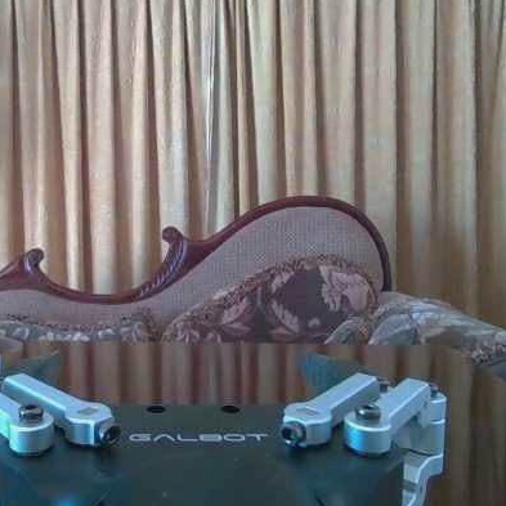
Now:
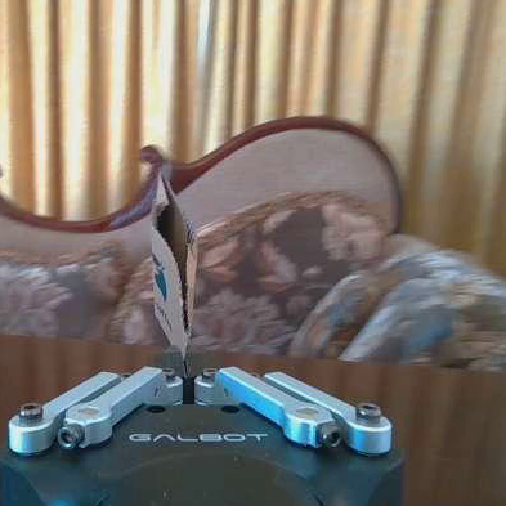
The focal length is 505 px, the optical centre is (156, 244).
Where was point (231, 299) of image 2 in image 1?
hidden
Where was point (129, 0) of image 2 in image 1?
[145, 111]
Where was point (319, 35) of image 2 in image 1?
[307, 130]
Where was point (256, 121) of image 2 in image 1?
[258, 203]
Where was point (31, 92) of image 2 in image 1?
[64, 188]
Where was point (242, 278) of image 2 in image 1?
[255, 332]
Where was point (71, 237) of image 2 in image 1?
[105, 307]
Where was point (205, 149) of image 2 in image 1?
[215, 229]
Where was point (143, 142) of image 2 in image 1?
[162, 226]
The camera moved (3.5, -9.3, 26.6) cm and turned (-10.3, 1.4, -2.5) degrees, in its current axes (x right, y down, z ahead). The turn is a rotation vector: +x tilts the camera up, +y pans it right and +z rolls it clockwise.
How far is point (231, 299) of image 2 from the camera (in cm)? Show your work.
In image 1: hidden, so can't triangulate
Depth ≈ 137.5 cm
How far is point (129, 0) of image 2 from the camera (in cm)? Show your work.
In image 1: (145, 111)
Lens distortion: small
Without the rotation = (145, 111) rotated by (10.3, -1.4, 2.5) degrees = (140, 7)
Parallax in x = 140 - 129 = 11 px
Pixels from centre = 140 - 156 = -16 px
Depth = (focal length × move right - pixels from centre × move ahead) / parallax = (505 × 3.5 - (-16) × 26.6) / 11 = (1767.5 - (-425.6)) / 11 = 2193.1 / 11 = 199.4 cm
